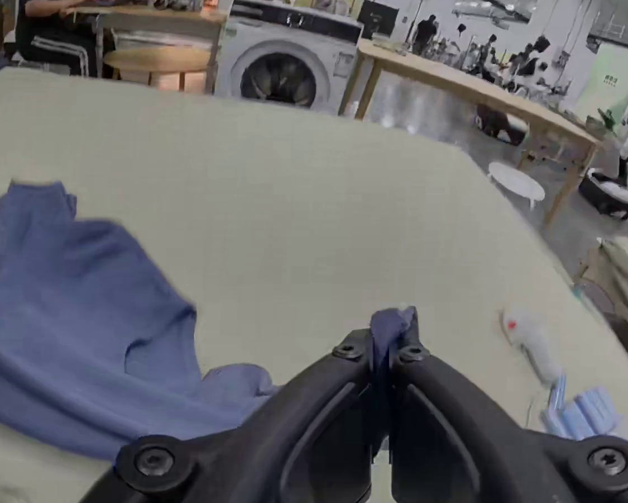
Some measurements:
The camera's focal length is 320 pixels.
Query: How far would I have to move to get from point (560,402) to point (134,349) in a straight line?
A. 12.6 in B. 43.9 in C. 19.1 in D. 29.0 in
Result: C.
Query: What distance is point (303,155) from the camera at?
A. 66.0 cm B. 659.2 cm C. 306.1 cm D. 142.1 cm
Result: A.
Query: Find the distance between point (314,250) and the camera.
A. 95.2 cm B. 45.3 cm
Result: B.
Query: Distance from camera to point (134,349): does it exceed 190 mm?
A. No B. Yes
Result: B.
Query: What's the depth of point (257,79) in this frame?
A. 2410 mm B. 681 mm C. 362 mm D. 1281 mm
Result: D.
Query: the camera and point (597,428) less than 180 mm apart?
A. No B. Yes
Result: A.
